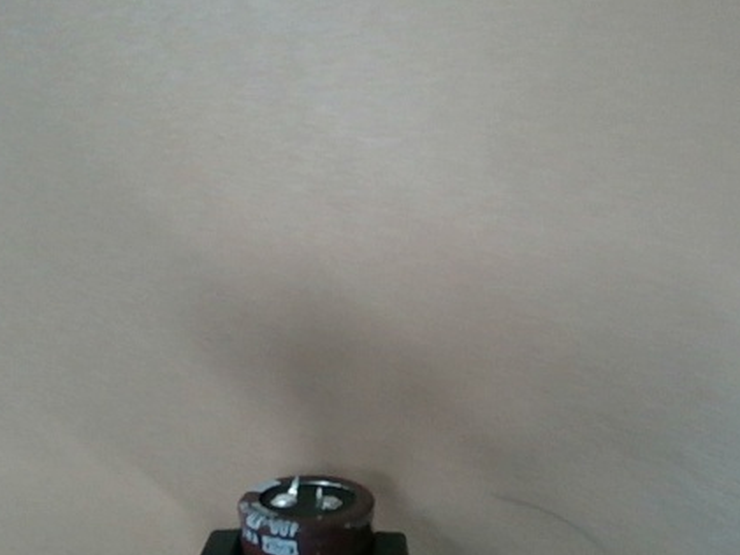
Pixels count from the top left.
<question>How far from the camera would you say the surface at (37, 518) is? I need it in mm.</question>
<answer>187 millimeters</answer>
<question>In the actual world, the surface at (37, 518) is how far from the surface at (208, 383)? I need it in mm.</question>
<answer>67 millimeters</answer>
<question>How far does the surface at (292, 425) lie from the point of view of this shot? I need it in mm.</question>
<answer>177 millimeters</answer>
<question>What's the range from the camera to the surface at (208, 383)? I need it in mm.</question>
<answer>179 millimeters</answer>
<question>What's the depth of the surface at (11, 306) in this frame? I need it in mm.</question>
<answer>184 millimeters</answer>
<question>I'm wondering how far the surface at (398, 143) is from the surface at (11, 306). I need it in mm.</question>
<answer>114 millimeters</answer>
